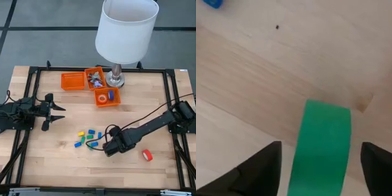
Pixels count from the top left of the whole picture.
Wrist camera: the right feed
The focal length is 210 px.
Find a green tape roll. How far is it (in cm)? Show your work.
Position in the image: (320, 155)
Endpoints: (295, 152), (347, 161)
Span in pixels = sqrt((347 - 295)**2 + (161 - 152)**2) = 53 px
Real span ~ 2.3 cm
Depth = focal length * real span / span in pixels = 210 * 2.3 / 53 = 9.1 cm
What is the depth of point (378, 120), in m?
0.149
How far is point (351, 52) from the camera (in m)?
0.138
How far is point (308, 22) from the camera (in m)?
0.134
